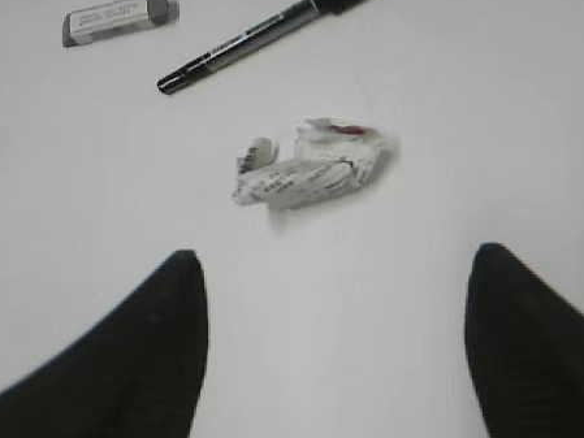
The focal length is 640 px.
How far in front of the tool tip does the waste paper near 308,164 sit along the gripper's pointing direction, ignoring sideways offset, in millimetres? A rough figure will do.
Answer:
159 millimetres.
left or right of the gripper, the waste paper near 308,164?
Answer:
Left, I think.
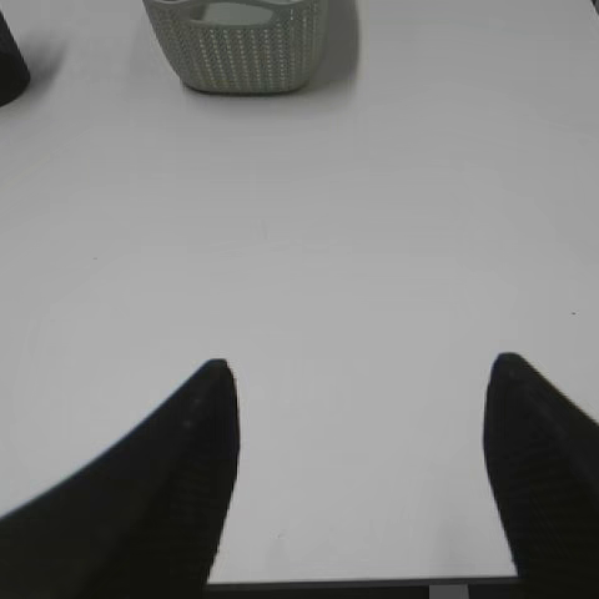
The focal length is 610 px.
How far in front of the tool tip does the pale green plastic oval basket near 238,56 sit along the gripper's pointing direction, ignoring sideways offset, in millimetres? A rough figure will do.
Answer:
433 millimetres.
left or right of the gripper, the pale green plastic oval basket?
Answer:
Left, I think.
